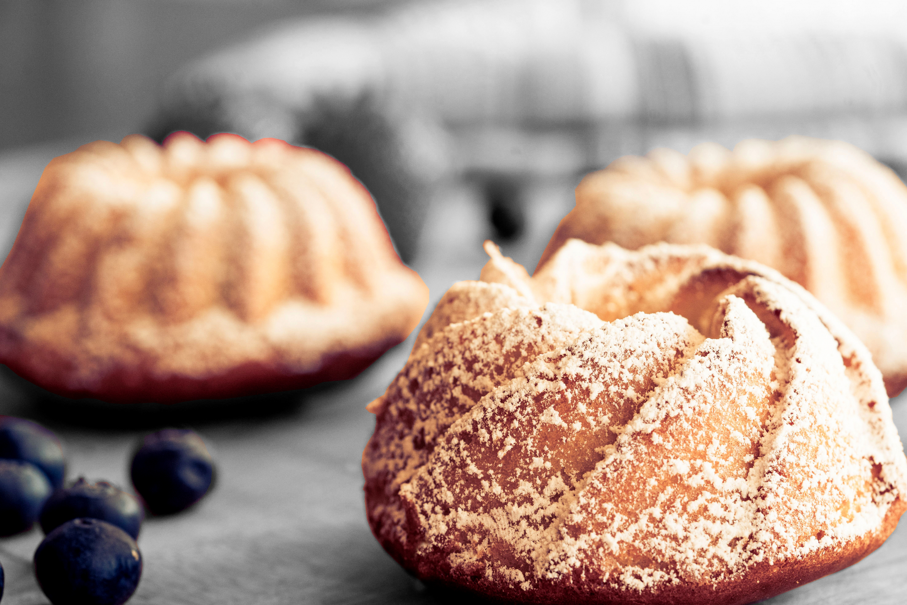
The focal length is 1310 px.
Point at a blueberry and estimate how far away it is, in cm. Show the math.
Position in the image: (93, 506)
Opposite edges: (44, 503), (143, 511)
Apparent size = √((143 - 44)² + (511 - 503)²) = 99 px
True size ≈ 1.6 cm
Depth = focal length · true size / apparent size = 1310 · 1.6 / 99 = 21.2 cm
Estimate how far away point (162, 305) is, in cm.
27.6
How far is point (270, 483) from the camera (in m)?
0.251
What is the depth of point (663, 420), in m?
0.174
